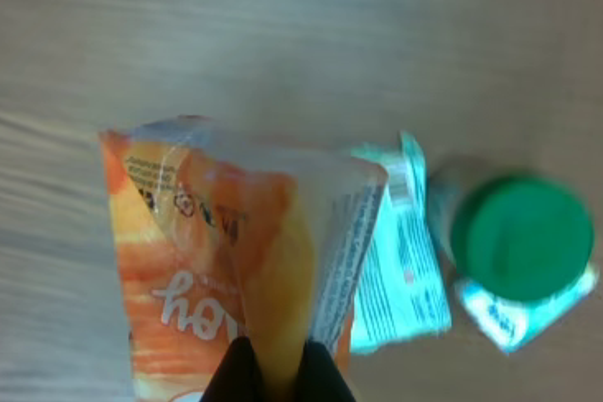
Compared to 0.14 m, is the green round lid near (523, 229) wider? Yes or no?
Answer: no
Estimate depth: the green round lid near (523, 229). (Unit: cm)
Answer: 26.0 cm
